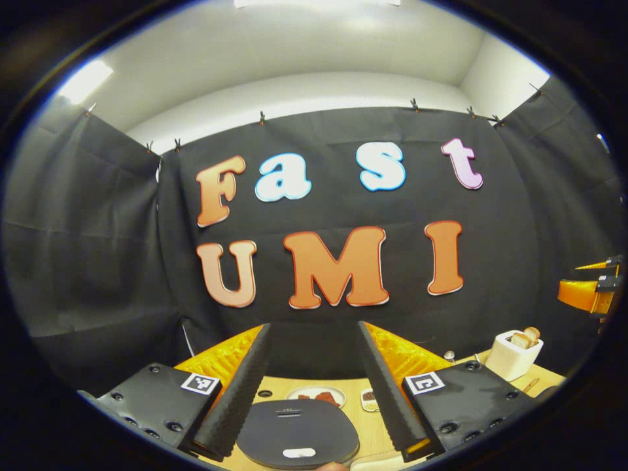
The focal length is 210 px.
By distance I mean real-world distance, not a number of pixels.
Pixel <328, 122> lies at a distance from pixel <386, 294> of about 89 centimeters.
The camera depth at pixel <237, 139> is 96 centimeters.
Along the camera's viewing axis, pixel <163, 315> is 77 centimeters out.
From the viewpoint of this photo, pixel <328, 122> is 86 centimeters away.
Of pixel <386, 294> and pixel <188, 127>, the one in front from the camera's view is pixel <386, 294>.
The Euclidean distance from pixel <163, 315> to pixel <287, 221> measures 82 centimeters.
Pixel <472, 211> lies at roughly 60 centimeters from the camera.
